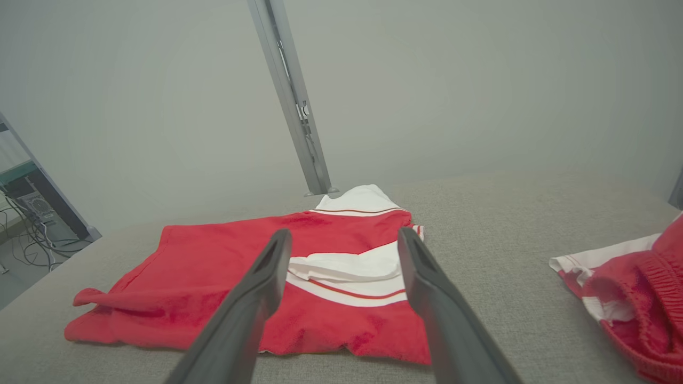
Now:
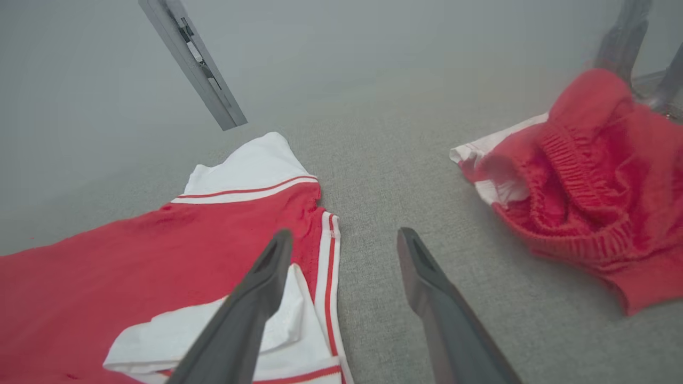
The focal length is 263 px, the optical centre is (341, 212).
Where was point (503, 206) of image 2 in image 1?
[609, 323]
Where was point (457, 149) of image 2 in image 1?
[557, 259]
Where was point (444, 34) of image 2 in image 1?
[526, 138]
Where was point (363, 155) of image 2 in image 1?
[462, 245]
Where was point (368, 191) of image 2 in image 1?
[471, 281]
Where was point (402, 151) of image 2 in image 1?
[500, 249]
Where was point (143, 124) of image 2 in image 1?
[248, 173]
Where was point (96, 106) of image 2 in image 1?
[217, 153]
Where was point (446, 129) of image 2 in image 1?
[543, 236]
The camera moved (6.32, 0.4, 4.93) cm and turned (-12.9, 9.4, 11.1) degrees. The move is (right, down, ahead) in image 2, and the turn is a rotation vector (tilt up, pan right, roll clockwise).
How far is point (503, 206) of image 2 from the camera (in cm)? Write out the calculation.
In image 1: (609, 323)
Lens distortion: too large to triangulate
Estimated depth ≈ 17.5 cm
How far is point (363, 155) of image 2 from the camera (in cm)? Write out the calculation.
In image 1: (462, 245)
Lens distortion: small
Corrected for the turn = (462, 245) rotated by (12.9, -9.4, -11.1) degrees = (412, 167)
Shift in x = 412 − 363 = 49 px
Pixels from centre = 412 − 341 = 71 px
Depth = (focal length × move right − pixels from centre × move ahead) / shift = (263 × 6.32 − 71 × 4.93) / 49 = (1662.16 − 350.03) / 49 = 1312.13 / 49 = 26.8 cm
